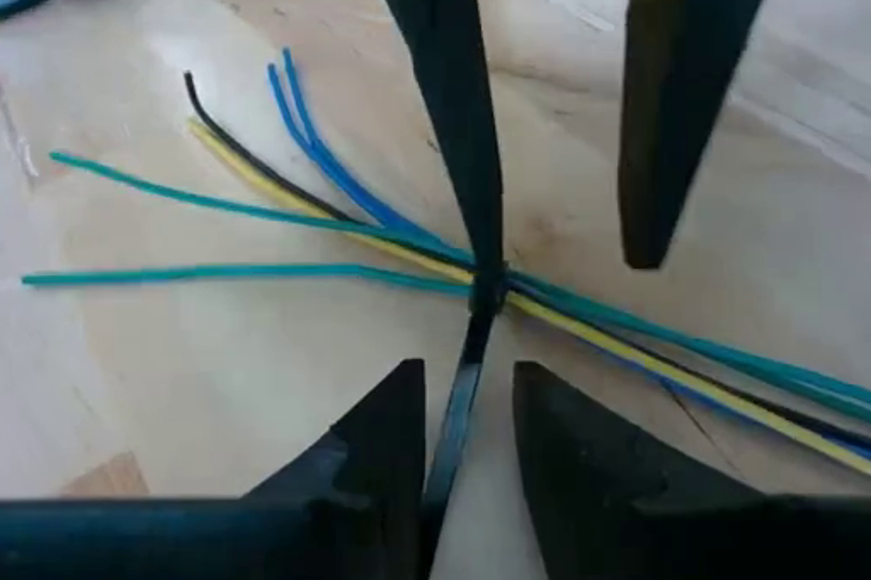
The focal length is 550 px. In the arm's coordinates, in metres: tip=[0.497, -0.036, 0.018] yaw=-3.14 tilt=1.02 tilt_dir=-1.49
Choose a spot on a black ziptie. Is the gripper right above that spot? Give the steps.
Black ziptie: pixel (461, 393)
Spot straight below the gripper: (472, 407)
Gap right in the picture ~ -0.002 m
Gap up in the picture ~ 0.004 m
Picture right, in the arm's axes = (cos(yaw), sin(yaw)) = (cos(-3.14), sin(-3.14)) = (-1.000, -0.002)
Picture up, in the arm's axes = (-sin(yaw), cos(yaw)) = (0.002, -1.000)
Move = gap right * picture right + gap up * picture up = -0.002 * (-1.000, -0.002) + 0.004 * (0.002, -1.000) = (0.002, -0.004) m
New position = tip + move = (0.497, -0.036) + (0.002, -0.004) = (0.499, -0.040) m
Length of the move = sqrt(0.002**2 + (-0.004)**2) = 0.004 m
Lined up (within 0.02 m)? 0.004 < 0.02, so yes
